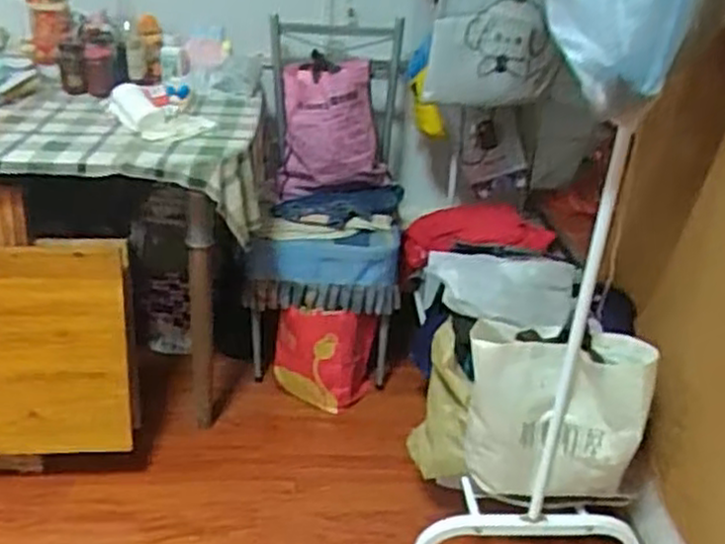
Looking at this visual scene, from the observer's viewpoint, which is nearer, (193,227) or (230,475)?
(193,227)

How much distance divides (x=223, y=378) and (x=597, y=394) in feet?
3.125

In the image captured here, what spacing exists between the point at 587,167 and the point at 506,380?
2.956 ft

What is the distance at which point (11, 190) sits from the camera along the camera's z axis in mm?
1364

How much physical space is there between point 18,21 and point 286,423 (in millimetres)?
1048

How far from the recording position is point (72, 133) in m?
1.378

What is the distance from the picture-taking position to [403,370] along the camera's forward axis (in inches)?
72.59

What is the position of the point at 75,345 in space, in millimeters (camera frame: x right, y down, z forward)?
(-537, 138, 1447)

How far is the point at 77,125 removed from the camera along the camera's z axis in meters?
1.404

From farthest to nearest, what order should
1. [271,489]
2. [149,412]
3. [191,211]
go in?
[149,412], [271,489], [191,211]

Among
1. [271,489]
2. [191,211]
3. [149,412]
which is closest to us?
[191,211]

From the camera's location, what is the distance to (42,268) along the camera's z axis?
138.7 cm

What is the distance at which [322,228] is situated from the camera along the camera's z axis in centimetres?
165.9

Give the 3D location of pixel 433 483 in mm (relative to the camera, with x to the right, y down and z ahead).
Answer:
(147, 435, 1591)

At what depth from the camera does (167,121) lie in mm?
1431

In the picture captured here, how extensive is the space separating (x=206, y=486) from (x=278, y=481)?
146 mm

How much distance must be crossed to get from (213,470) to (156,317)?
47.1cm

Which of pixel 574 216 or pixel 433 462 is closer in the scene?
pixel 433 462

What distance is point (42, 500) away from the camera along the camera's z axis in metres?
1.513

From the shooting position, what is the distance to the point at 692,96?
3.769 feet

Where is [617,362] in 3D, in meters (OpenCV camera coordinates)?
(0.388, 0.138, 1.176)

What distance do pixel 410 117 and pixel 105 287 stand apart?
0.871m

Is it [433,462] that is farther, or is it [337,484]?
[337,484]
